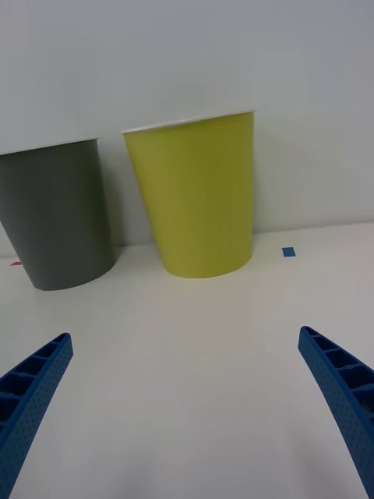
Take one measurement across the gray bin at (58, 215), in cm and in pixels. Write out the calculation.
True span ~ 23.3 cm
Edges: (42, 147), (66, 289)
Span in the image = sqrt((66 - 42)**2 + (289 - 147)**2) = 144 px
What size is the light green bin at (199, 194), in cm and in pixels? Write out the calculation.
True span ~ 23.1 cm
Edges: (187, 120), (209, 277)
Span in the image = sqrt((209 - 187)**2 + (277 - 120)**2) = 159 px
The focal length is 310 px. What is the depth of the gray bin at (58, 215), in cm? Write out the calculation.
Depth = focal length * true span / span in the image = 310 * 23.3 / 144 = 50.2 cm
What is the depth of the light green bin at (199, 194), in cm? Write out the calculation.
Depth = focal length * true span / span in the image = 310 * 23.1 / 159 = 45.0 cm
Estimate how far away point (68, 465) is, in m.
0.23
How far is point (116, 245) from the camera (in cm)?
69.0
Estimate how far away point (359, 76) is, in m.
0.50
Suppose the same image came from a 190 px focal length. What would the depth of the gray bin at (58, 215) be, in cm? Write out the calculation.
Depth = focal length * true span / span in the image = 190 * 23.3 / 144 = 30.7 cm
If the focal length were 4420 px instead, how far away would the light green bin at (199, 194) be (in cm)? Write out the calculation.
Depth = focal length * true span / span in the image = 4420 * 23.1 / 159 = 642.2 cm
